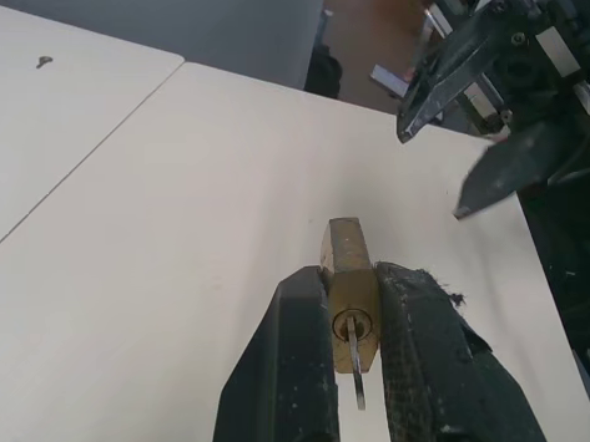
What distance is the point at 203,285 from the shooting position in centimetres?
31.5

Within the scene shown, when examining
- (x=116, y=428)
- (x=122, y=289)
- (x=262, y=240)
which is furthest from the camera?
(x=262, y=240)

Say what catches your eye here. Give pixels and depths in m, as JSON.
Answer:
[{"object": "key", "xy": [356, 361], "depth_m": 0.097}, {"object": "padlock", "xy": [349, 283], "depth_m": 0.094}]

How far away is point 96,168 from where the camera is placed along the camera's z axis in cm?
39.0

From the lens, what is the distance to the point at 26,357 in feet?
0.82

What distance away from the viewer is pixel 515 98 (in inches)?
7.36

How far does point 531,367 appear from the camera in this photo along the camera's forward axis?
0.32m

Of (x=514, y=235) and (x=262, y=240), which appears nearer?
(x=262, y=240)

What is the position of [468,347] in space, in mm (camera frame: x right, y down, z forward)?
(25, 18, 69)

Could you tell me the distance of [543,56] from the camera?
0.577ft

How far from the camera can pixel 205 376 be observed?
26.3 cm

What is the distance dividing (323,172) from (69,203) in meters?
0.22

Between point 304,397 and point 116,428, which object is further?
point 116,428

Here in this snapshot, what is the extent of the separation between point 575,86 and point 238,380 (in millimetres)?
171

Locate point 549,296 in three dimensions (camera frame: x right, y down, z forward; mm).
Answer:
(200, 60, 377)

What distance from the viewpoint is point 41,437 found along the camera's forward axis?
0.22 m

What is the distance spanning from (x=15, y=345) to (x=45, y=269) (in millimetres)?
57

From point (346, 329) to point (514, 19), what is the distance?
0.467 ft
